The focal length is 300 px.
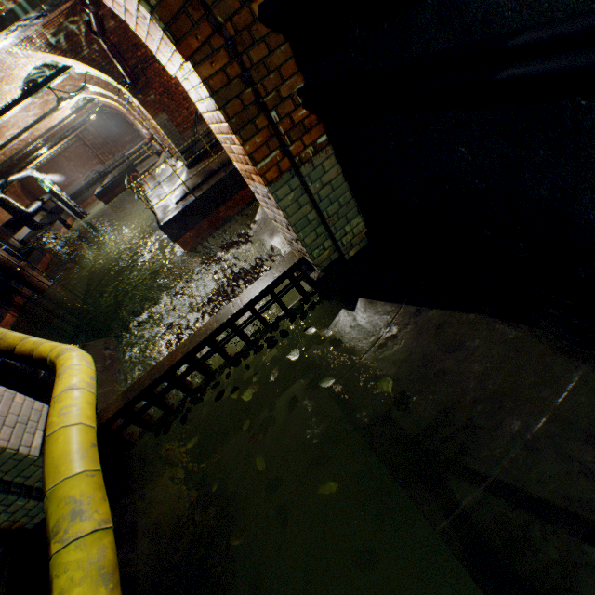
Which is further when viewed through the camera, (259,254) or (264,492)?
(259,254)

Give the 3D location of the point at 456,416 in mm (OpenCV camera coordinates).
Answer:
(1136, 844, 2119)

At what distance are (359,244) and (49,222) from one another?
39.3m

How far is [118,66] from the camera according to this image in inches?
310

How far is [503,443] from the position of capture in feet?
6.19

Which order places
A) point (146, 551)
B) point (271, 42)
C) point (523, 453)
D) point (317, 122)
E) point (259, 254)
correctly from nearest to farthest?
point (523, 453), point (271, 42), point (317, 122), point (146, 551), point (259, 254)

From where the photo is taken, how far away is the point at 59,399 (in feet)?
10.1

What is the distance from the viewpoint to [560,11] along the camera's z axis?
3.15ft

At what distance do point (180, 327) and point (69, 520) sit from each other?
3503 millimetres

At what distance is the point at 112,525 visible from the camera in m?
2.44

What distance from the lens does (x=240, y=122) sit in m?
2.31

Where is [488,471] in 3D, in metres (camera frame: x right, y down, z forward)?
(1.19, 1.09, 1.86)

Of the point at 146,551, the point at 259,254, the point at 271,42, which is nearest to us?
the point at 271,42

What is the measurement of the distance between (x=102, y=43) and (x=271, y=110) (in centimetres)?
865

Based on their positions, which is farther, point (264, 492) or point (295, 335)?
point (295, 335)

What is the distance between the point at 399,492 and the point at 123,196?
1372 inches

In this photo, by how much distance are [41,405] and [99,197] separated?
32.3 m

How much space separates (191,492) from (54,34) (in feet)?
34.0

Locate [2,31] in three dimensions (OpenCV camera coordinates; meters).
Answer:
(-4.70, -4.24, 4.74)

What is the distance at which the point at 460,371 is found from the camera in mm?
2219

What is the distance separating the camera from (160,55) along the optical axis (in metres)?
2.32

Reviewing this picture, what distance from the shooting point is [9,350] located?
4531 mm
